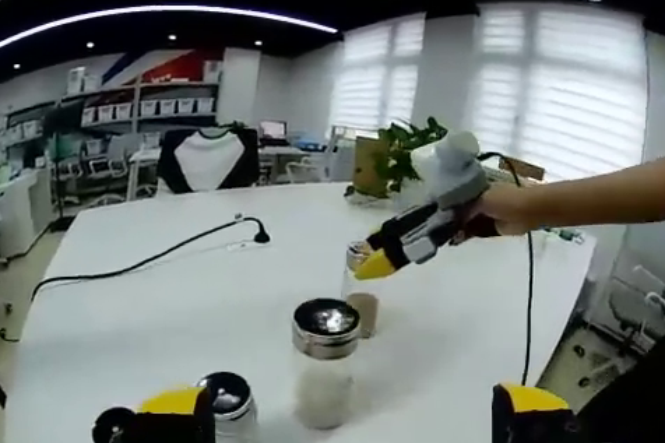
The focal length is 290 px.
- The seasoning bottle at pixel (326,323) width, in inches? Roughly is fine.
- 2 inches
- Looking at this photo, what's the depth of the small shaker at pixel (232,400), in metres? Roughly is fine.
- 0.17 metres
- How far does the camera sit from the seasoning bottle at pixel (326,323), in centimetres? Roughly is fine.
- 22 centimetres
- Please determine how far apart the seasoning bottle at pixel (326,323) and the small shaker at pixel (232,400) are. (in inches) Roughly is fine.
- 4 inches
